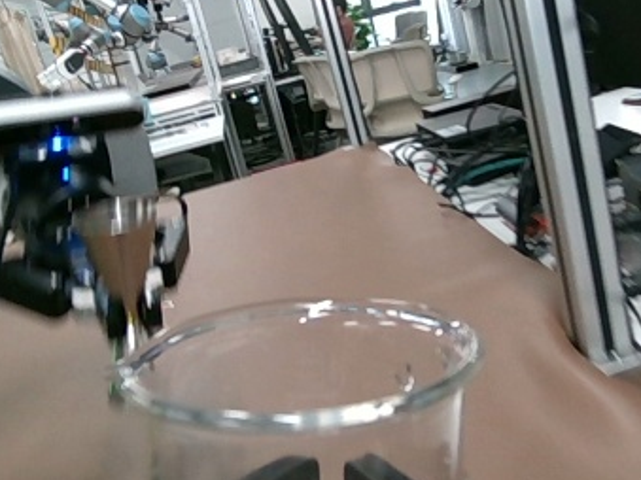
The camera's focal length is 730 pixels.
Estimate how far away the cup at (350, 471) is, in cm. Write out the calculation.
Real size ≈ 4.3 cm
Opposite edges: (154, 471), (460, 471)
Apparent size = 460 − 154 = 306 px
Distance = focal length × real size ÷ apparent size = 730 × 4.3 ÷ 306 = 10.3 cm
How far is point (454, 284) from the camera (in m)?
0.826
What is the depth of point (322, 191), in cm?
140.5
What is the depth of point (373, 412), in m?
0.096
